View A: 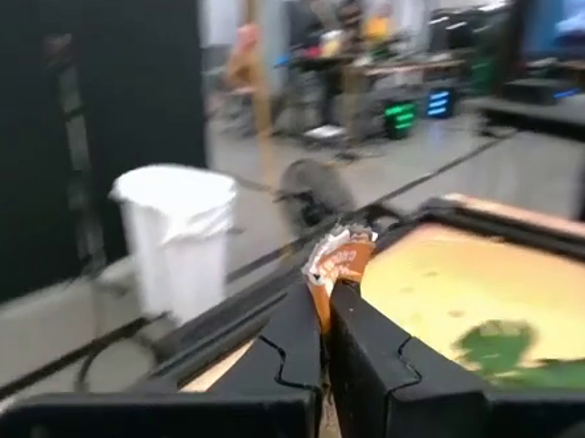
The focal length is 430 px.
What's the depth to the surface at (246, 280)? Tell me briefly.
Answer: The camera is separated from the surface at (246, 280) by 2.20m.
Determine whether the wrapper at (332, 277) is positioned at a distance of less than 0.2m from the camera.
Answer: yes
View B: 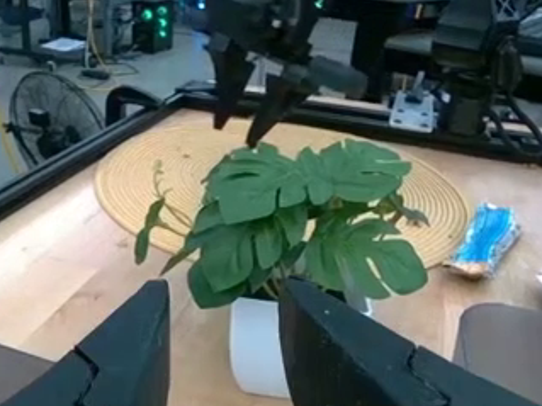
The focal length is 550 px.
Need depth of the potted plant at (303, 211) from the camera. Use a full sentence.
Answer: The distance from the camera to the potted plant at (303, 211) is 0.24m.
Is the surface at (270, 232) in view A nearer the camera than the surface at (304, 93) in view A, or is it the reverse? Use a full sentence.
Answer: Between the surface at (270, 232) in view A and the surface at (304, 93) in view A, the lens is nearest to the surface at (270, 232) in view A.
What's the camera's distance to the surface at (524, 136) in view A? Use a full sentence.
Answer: The camera is separated from the surface at (524, 136) in view A by 1.10m.
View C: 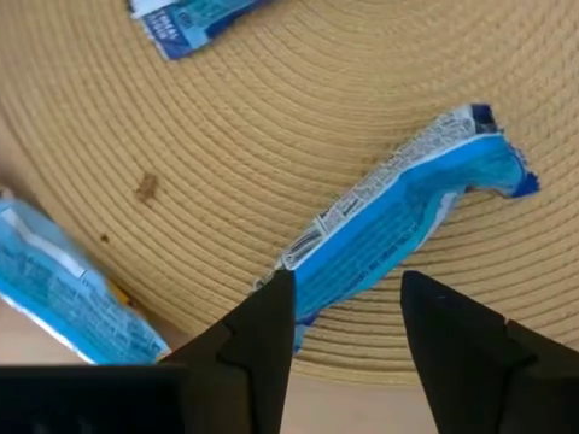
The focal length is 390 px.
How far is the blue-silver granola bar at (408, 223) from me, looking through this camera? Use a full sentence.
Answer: In this image, the depth of the blue-silver granola bar at (408, 223) is roughly 0.13m.
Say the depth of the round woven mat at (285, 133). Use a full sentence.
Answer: The camera sees the round woven mat at (285, 133) at a depth of 0.16m.
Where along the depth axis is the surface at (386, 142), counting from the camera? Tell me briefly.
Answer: The surface at (386, 142) sits 0.15m from the camera.
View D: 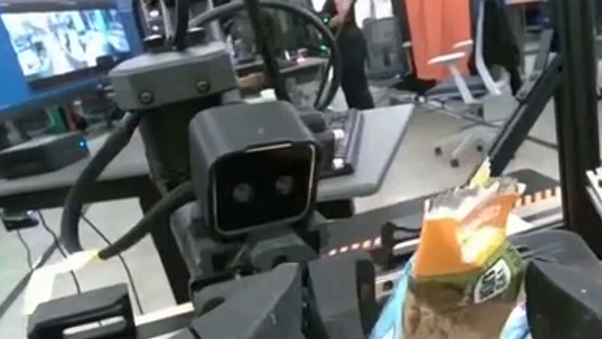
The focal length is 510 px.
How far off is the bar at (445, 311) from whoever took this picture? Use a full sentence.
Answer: The distance from the camera to the bar at (445, 311) is 0.10m.
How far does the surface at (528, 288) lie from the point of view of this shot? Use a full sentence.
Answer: From the viewpoint of this photo, the surface at (528, 288) is 0.10m away.
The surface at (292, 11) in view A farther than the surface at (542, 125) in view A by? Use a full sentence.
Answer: Depth-wise, the surface at (292, 11) in view A exceeds the surface at (542, 125) in view A by 3.33m.
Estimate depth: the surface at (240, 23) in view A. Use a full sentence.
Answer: The surface at (240, 23) in view A appears at a camera distance of 4.57m.
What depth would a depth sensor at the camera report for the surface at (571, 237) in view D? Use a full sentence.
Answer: From the look of it, the surface at (571, 237) in view D is 0.44m from the camera.
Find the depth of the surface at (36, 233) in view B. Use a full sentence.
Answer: The range from the camera to the surface at (36, 233) in view B is 0.42m.
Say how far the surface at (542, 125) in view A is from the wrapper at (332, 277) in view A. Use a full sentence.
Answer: A straight line from the surface at (542, 125) in view A to the wrapper at (332, 277) in view A would be 1.14m long.
